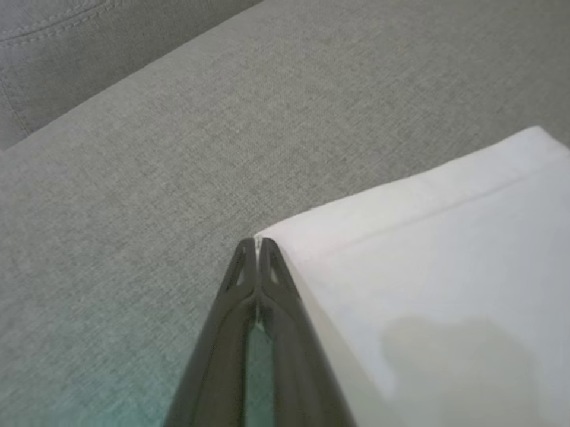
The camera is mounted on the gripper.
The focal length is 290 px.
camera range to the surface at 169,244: 10 centimeters
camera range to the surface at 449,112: 14 centimeters
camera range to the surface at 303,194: 12 centimeters
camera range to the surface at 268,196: 11 centimeters
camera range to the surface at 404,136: 13 centimeters
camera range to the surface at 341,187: 12 centimeters
